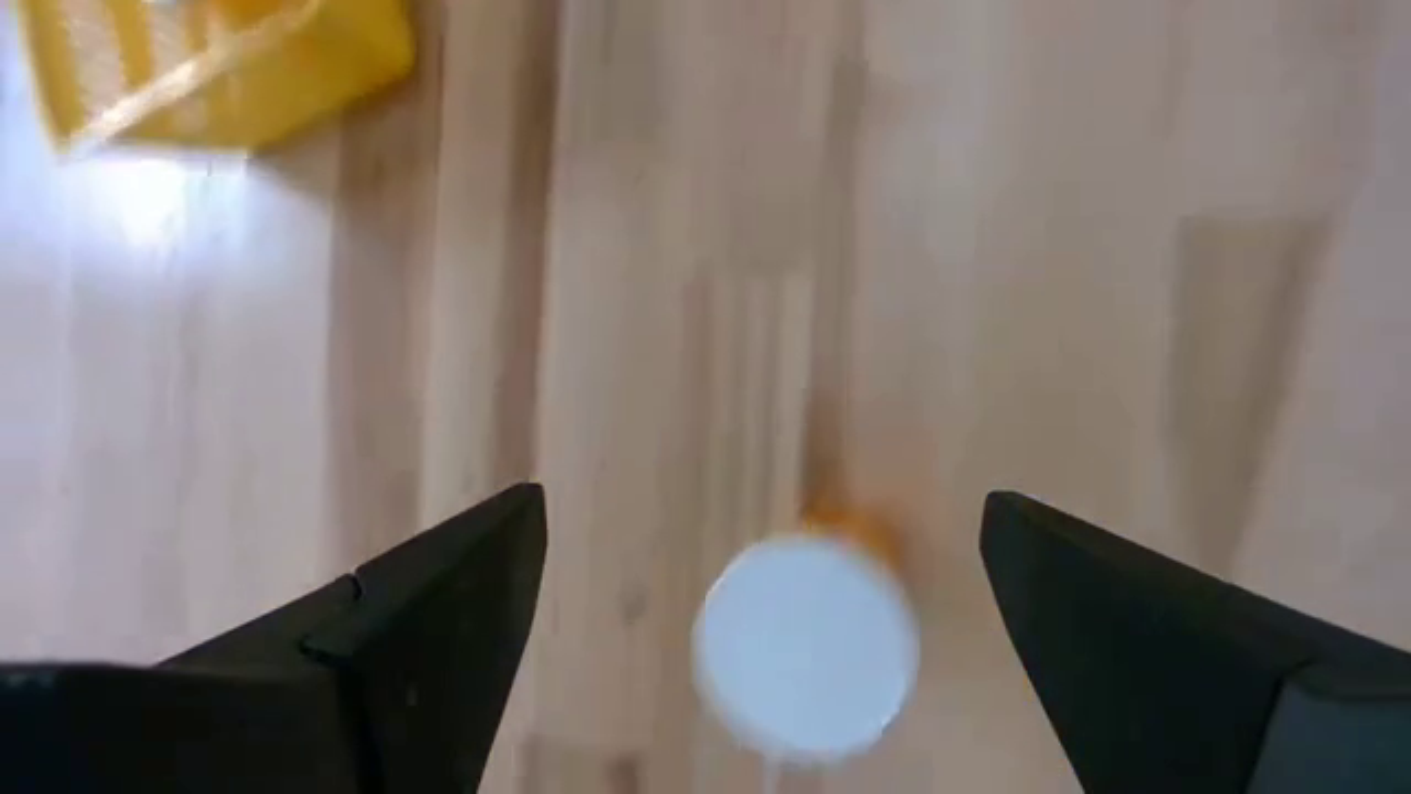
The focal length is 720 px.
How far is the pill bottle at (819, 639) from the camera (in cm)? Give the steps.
Real size ≈ 4.4 cm
Opposite edges: (745, 550), (889, 723)
Size in the image = √((889 - 745)² + (723 - 550)²) = 225 px
Distance = focal length × real size / size in the image = 720 × 4.4 / 225 = 14.1 cm
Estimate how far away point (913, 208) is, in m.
0.202
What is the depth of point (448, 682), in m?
0.076
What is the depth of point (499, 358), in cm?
23.9
